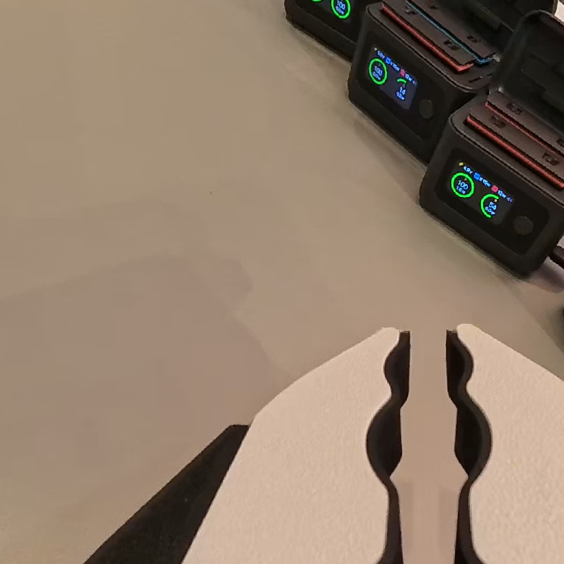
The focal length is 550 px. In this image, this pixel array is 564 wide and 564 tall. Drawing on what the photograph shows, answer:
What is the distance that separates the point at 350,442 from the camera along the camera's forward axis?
88 mm

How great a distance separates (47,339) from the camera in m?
0.214

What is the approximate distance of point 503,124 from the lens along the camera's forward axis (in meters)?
0.253

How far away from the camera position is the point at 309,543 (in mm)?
71

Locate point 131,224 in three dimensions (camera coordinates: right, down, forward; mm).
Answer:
(-56, -20, 254)

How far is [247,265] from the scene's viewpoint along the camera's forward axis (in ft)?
0.816

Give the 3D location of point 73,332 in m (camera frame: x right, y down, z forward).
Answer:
(-0.068, 0.020, 0.217)

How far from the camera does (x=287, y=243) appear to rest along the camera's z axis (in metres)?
0.260

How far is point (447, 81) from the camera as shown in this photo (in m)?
0.282

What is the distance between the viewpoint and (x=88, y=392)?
0.202 metres

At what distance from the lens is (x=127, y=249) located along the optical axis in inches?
9.64

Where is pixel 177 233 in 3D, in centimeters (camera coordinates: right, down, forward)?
(-3.9, -1.8, 25.4)
